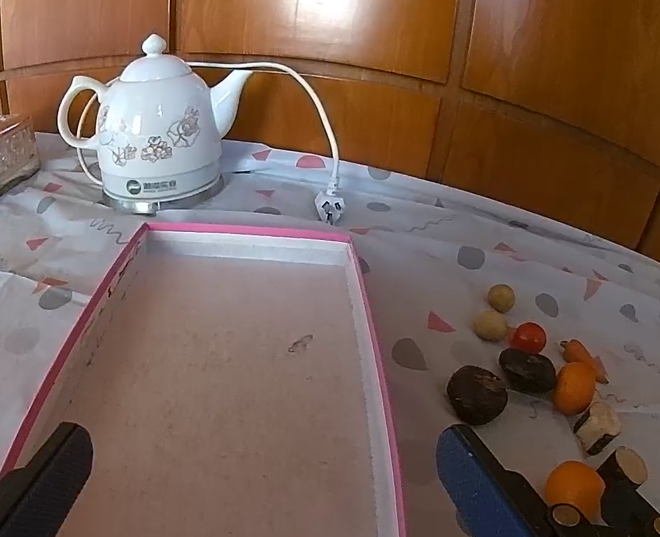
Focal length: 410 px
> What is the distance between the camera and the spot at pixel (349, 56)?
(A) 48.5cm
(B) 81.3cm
A
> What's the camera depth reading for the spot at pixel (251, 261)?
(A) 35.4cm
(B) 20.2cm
A
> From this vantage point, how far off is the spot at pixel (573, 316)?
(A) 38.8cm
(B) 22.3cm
A
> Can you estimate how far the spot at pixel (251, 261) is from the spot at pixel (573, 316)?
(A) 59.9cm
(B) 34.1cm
B
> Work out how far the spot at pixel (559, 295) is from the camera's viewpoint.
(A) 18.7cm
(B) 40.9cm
B
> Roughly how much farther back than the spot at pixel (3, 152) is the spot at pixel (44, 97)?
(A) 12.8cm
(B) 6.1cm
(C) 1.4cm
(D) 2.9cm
A
